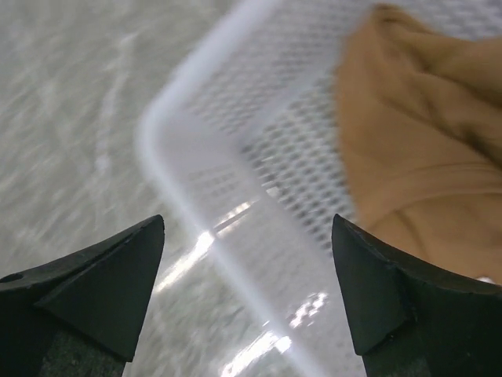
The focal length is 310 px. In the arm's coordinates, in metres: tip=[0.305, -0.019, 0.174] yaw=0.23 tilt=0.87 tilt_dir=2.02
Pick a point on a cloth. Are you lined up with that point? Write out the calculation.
Cloth: at (419, 90)
Where the gripper would land if lowered straight down: (294, 201)
Gap right in the picture ≈ 0.100 m
Gap up in the picture ≈ 0.088 m
Picture right, in the arm's axes = (cos(yaw), sin(yaw)) = (cos(0.23), sin(0.23)) = (0.974, 0.228)
Picture up, in the arm's axes = (-sin(yaw), cos(yaw)) = (-0.228, 0.974)
Move = gap right × picture right + gap up × picture up = 0.100 × (0.974, 0.228) + 0.088 × (-0.228, 0.974) = (0.077, 0.109) m
Target = tip + move = (0.305, -0.019) + (0.077, 0.109) = (0.382, 0.090) m
Length of the move = √(0.077² + 0.109²) = 0.133 m
Lined up (within 0.02 m)? 0.133 ≥ 0.02, so no
